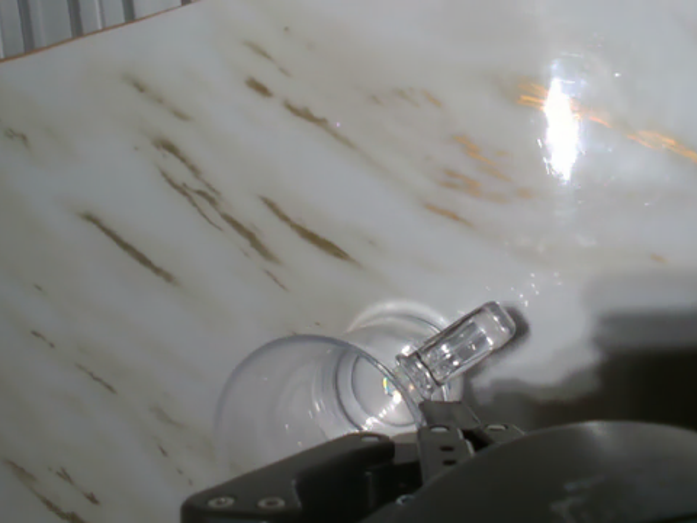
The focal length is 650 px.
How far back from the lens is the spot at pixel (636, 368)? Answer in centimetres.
33.5 centimetres or so.
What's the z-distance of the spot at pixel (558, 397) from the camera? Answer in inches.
Roughly 13.7 inches.
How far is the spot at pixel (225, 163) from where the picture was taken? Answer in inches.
It's 16.1 inches away.
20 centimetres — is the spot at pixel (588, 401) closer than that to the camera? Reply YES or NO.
NO.
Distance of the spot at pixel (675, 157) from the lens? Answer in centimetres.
Close to 32.3 centimetres.
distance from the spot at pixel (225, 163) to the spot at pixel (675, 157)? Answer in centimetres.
Roughly 25.1 centimetres.
